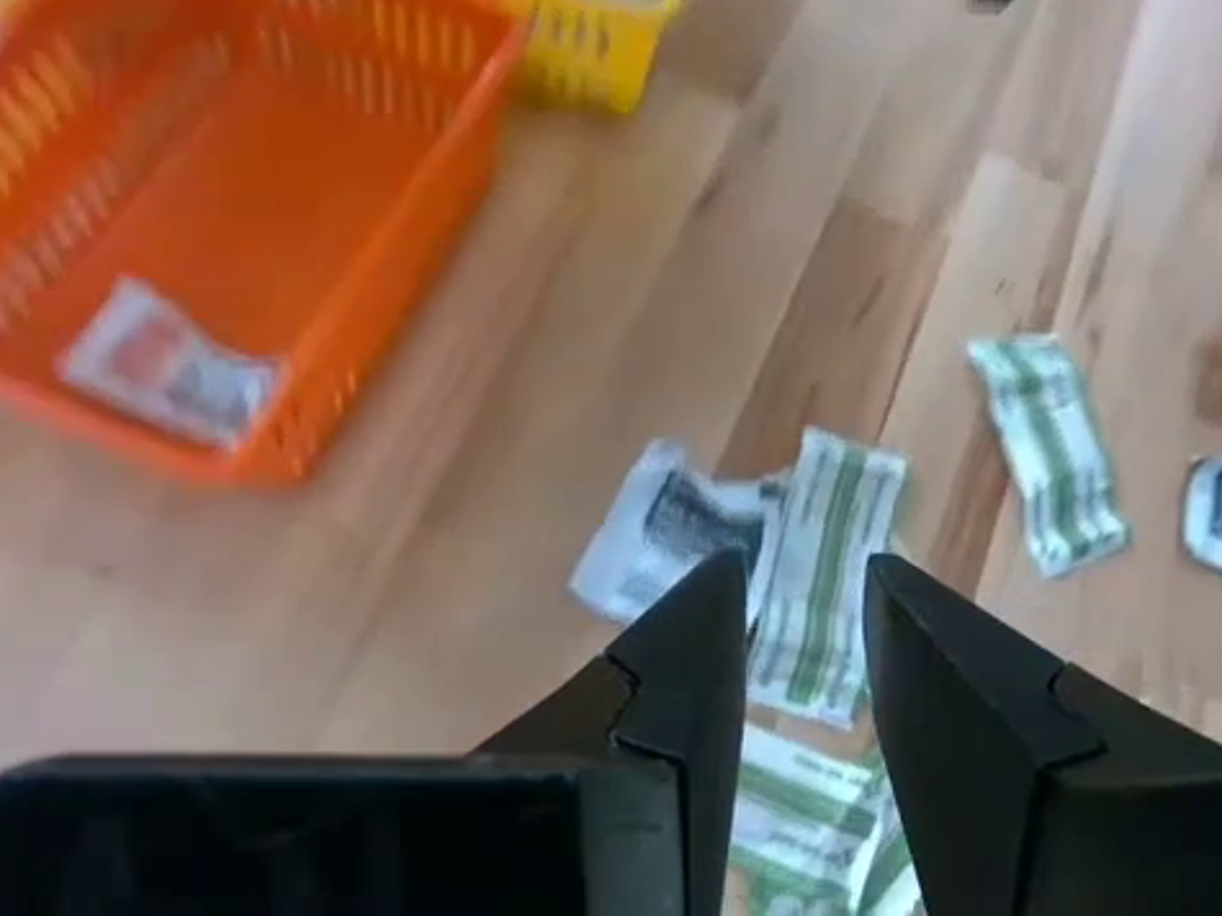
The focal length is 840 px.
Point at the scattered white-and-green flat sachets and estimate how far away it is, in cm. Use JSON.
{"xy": [1035, 454], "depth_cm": 27.2}
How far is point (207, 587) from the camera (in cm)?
21.9
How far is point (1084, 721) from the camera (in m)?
0.06
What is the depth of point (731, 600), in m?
0.09
